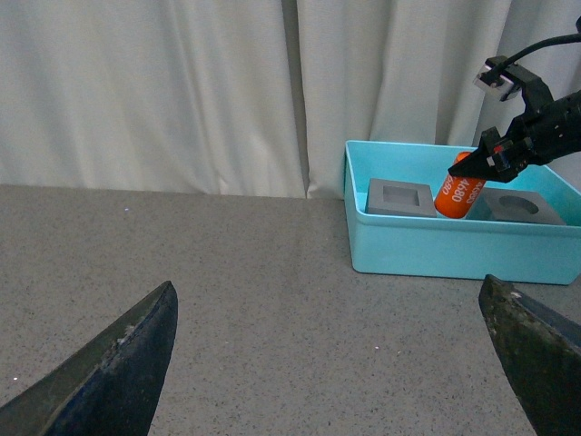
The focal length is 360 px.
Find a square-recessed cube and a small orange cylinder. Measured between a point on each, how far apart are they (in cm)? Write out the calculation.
Square-recessed cube: pixel (390, 197), depth ≈ 52.7 cm
Small orange cylinder: pixel (458, 193), depth ≈ 48.4 cm
Offset across the image ≈ 8.0 cm
Depth offset = 52.7 − 48.4 = 4.3 cm
Straight-line distance = √(offset across the image² + depth offset²) = √(8.0² + 4.3²) = 9.1 cm
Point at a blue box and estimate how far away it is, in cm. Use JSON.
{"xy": [406, 245], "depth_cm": 46.6}
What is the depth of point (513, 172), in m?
0.401
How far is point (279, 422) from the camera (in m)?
0.332
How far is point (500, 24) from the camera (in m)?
0.507
